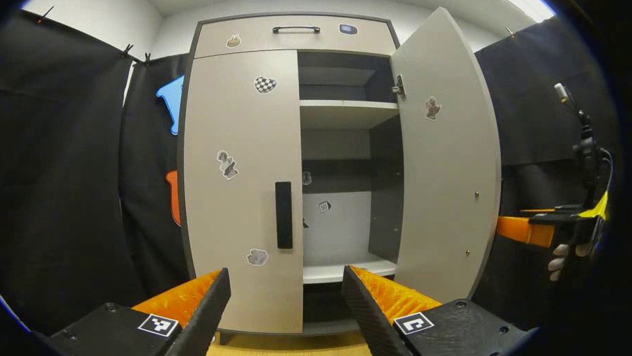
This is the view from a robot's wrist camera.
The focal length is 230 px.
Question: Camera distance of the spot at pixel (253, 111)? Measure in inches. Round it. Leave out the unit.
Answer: 17

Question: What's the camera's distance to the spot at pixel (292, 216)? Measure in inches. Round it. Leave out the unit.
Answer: 17

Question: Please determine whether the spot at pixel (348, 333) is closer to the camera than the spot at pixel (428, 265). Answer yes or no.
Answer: No.

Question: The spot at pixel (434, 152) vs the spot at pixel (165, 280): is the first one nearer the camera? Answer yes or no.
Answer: Yes.

